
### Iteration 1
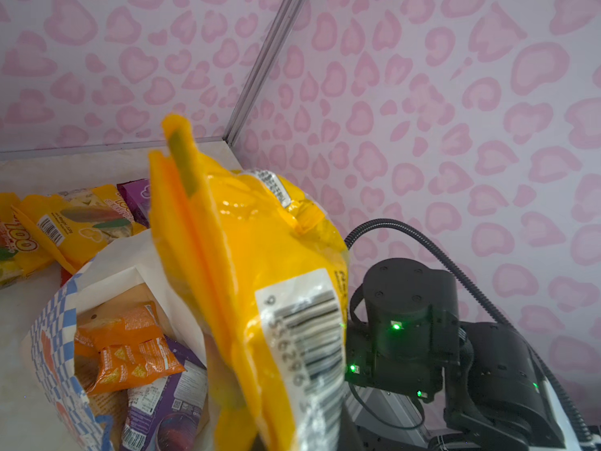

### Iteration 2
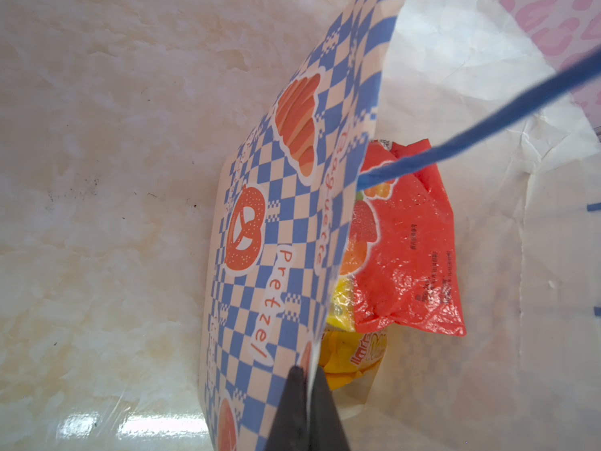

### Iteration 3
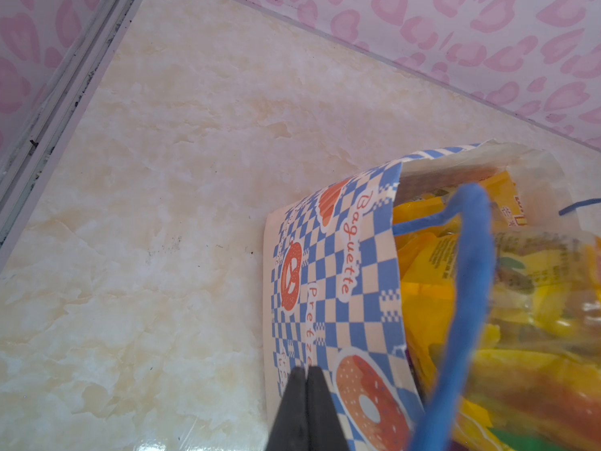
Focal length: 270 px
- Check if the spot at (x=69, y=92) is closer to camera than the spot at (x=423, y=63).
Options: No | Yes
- Yes
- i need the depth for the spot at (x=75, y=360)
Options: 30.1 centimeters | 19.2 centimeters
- 30.1 centimeters
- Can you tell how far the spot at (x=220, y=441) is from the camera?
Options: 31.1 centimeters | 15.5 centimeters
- 31.1 centimeters
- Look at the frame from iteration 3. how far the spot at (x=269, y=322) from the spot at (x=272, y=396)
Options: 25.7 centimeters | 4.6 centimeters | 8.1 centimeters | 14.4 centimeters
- 8.1 centimeters
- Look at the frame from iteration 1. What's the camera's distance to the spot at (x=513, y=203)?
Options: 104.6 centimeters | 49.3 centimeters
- 49.3 centimeters
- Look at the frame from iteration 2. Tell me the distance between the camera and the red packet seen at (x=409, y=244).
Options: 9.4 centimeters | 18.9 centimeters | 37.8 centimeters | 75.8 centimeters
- 18.9 centimeters
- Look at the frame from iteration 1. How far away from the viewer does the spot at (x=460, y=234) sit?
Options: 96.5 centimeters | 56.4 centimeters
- 56.4 centimeters
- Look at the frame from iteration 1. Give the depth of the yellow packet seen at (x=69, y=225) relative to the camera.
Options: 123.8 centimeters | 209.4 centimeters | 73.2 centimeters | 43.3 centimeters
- 43.3 centimeters
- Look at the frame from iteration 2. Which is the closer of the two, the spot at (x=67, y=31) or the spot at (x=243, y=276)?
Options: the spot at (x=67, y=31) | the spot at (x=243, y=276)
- the spot at (x=243, y=276)
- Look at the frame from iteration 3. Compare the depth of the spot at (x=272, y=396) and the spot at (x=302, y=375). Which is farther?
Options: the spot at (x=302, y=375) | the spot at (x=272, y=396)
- the spot at (x=272, y=396)
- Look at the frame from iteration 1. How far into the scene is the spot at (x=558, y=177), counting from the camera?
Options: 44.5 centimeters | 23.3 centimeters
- 44.5 centimeters
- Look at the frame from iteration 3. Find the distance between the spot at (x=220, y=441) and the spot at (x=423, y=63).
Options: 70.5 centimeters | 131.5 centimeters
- 70.5 centimeters
